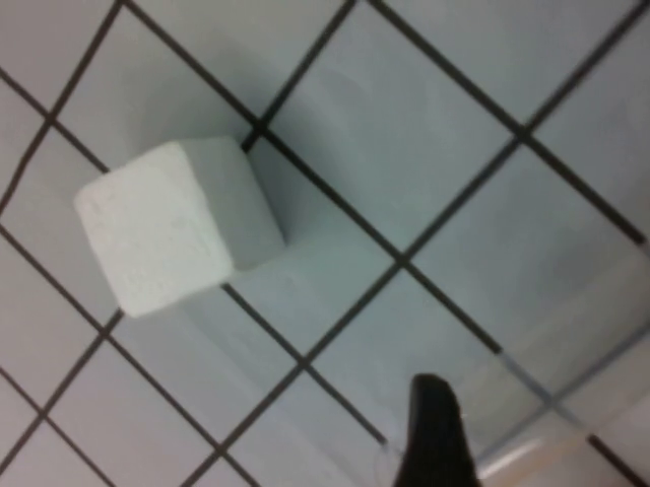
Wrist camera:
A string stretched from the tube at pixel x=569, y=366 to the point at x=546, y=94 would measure 0.070 meters.
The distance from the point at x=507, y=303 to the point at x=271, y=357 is 0.070 meters.
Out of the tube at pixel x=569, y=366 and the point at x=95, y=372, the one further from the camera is the point at x=95, y=372.
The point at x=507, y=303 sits 0.162 meters from the camera.
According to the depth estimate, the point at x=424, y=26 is 0.154 meters from the camera.
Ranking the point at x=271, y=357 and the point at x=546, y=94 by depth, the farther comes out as the point at x=271, y=357.
